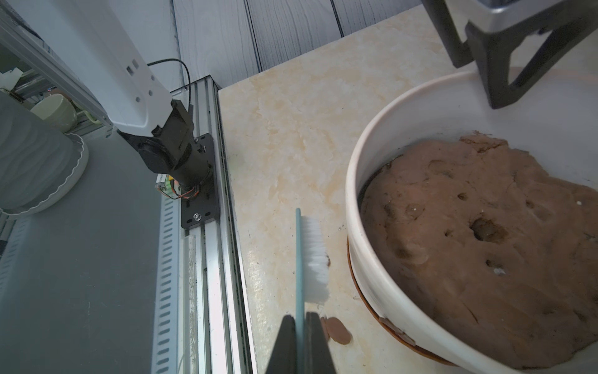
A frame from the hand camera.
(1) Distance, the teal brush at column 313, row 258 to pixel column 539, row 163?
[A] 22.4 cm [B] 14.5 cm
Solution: A
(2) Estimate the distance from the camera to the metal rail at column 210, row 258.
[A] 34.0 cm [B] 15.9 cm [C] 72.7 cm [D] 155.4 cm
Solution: A
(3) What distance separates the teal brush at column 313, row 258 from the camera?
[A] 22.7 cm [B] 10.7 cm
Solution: B
